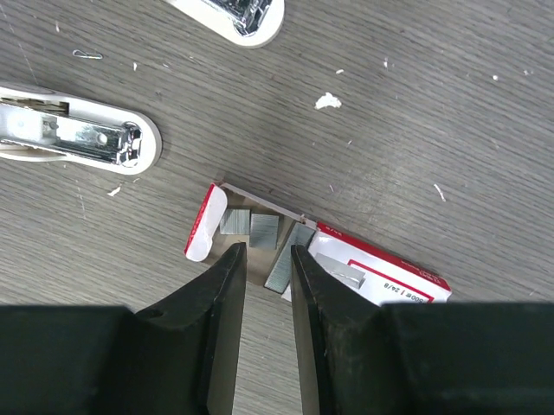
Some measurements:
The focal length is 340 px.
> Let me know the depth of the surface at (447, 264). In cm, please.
roughly 16.3 cm
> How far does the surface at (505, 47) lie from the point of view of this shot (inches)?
roughly 5.2 in
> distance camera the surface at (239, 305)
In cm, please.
roughly 12.1 cm
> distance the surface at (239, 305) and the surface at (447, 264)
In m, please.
roughly 0.106 m
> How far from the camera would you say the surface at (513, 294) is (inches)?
roughly 6.5 in
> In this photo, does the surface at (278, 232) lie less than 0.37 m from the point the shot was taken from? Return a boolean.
true
